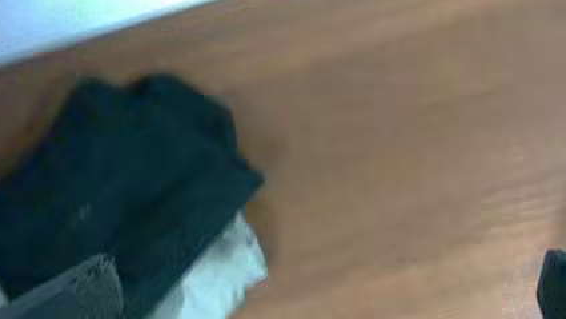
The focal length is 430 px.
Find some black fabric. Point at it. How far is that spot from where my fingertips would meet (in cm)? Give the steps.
Where the fingertips would meet: at (330, 275), depth: about 9.5 cm
Black fabric: at (135, 182), depth: about 46.8 cm
Ahead = object depth - fingertip depth = 46.8 - 9.5 = 37.3 cm
Right of the fingertips: about -21.6 cm
Down from the fingertips: about 3.1 cm
Total distance = sqrt(ahead^2 + right^2 + down^2) = sqrt(37.3^2 + (-21.6)^2 + 3.1^2) = 43.2 cm
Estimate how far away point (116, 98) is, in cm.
48.9
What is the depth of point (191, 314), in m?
0.44
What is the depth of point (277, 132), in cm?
54.3
